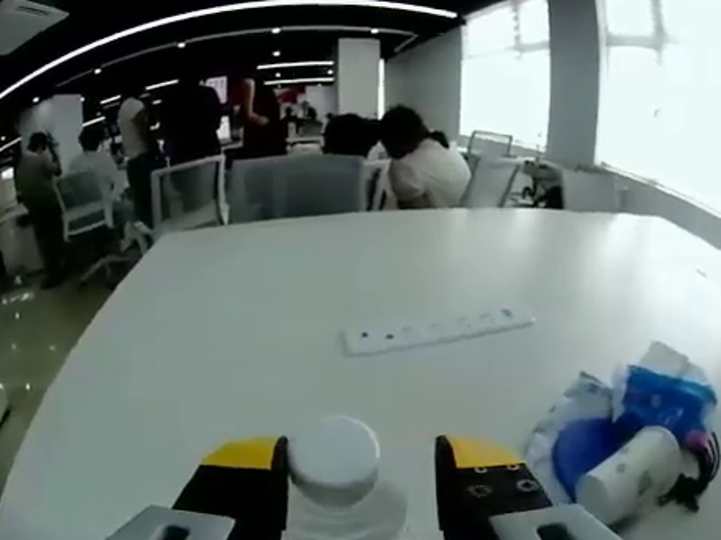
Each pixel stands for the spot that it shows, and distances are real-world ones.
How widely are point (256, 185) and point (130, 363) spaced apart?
842 millimetres

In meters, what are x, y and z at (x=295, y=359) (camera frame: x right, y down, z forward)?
(-0.080, 0.108, 0.392)

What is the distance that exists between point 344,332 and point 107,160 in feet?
9.013

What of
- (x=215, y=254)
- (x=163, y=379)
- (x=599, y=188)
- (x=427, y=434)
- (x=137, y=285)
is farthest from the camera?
(x=599, y=188)

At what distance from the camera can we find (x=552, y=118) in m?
2.386

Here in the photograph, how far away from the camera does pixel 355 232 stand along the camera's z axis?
740 millimetres

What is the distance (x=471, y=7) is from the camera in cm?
305.9

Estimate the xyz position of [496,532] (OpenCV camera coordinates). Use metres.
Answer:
(0.027, 0.055, 0.049)

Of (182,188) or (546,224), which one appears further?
(182,188)

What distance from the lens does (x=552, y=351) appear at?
0.357m

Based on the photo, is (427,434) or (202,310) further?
(202,310)

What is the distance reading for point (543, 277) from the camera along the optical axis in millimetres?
513

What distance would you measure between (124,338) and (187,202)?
132.9 centimetres

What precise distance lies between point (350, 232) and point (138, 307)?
47.4cm

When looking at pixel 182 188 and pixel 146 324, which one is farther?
pixel 182 188

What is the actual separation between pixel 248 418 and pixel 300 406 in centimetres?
5.8

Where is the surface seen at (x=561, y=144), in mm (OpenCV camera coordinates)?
(1722, -1109, 2362)

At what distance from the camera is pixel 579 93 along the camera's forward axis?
2008mm

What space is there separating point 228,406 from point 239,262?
1.222ft

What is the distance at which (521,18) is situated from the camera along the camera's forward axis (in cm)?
238.9

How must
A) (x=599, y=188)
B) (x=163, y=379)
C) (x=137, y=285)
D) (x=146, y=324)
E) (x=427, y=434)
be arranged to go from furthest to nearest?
(x=599, y=188), (x=137, y=285), (x=146, y=324), (x=163, y=379), (x=427, y=434)

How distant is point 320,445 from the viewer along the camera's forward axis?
0.090 meters

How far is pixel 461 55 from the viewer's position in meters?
3.530
